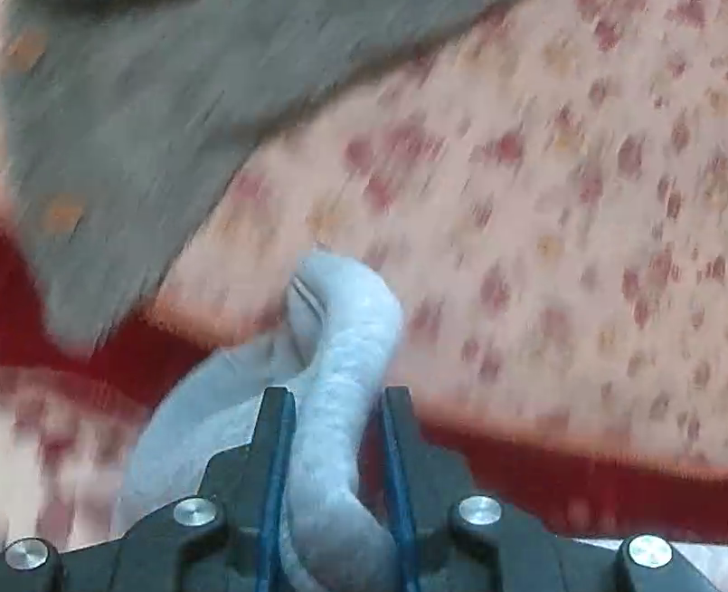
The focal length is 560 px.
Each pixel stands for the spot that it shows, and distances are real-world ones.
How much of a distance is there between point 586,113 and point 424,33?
14.7cm

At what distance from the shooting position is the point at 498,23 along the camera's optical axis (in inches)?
14.39

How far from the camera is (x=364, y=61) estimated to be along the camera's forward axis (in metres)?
0.34

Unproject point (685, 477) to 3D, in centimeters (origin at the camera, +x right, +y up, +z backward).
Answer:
(34.7, -20.0, -50.6)

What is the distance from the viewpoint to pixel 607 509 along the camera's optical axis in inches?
17.61

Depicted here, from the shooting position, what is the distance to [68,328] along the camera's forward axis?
0.35 meters

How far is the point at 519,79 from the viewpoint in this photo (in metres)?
0.38

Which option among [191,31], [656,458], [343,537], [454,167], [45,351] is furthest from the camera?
[656,458]

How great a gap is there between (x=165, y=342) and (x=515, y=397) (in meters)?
0.28

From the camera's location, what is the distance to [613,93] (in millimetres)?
388

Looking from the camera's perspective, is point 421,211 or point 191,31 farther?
point 421,211

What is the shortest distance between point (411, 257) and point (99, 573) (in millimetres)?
349

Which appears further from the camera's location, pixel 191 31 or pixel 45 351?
pixel 45 351

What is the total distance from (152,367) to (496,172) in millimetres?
288

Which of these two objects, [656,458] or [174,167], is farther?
[656,458]

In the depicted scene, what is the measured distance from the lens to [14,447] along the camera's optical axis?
0.960 feet

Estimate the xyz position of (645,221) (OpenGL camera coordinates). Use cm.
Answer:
(24.0, 6.0, -42.7)

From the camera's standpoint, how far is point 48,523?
26.5cm

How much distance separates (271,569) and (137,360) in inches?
12.83

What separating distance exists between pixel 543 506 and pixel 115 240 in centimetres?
39.0

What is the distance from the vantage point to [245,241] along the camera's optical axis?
0.38 m

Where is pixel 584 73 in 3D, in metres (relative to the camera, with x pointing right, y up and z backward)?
(0.173, 0.168, -0.381)

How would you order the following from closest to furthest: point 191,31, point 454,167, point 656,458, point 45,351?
1. point 191,31
2. point 45,351
3. point 454,167
4. point 656,458
